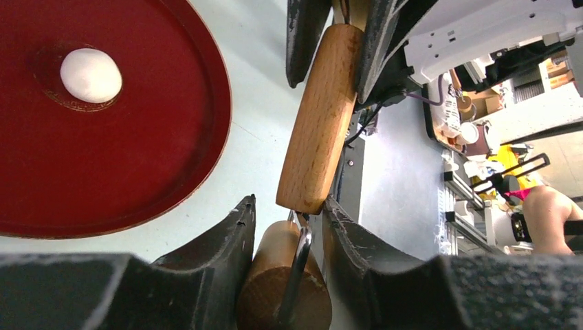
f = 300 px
What's the depth of pixel 72,197 in this frame (mm)? Answer: 256
depth of pixel 422,206
Measure in mm. Answer: 728
How far back from the lens is pixel 200,42 (mm)? Answer: 367
Of pixel 238,109 and pixel 95,19, which one is farther from the camera? Answer: pixel 238,109
In the actual world, pixel 238,109 is how far from pixel 72,197 (mm)? Answer: 216
Pixel 375,197 — depth (mm)? Answer: 589
